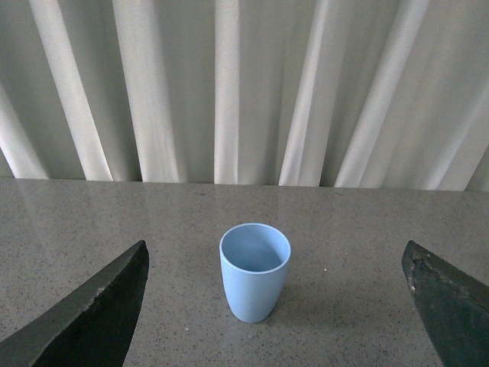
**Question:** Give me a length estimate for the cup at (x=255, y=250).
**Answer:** ~11.8 centimetres.

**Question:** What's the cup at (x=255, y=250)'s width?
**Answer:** ~6.8 centimetres.

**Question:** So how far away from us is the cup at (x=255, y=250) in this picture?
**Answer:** ~38.4 centimetres.

